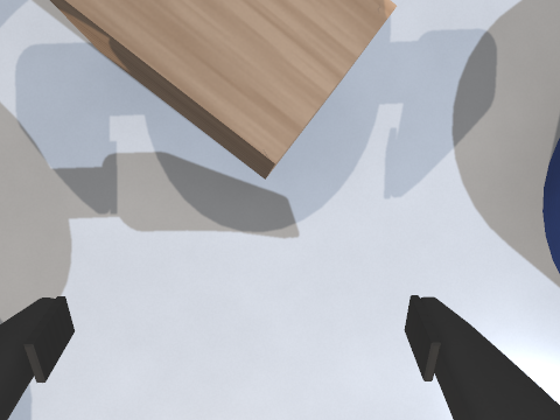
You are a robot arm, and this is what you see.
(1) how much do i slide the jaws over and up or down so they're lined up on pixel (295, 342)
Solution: It needs 1.8 cm to the right and 3.8 cm down.
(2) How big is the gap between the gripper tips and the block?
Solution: Approximately 6.9 cm.
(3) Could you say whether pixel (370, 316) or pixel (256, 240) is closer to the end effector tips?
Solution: Pixel (256, 240) is nearest.
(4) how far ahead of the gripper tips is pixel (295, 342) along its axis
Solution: 2.7 cm more.
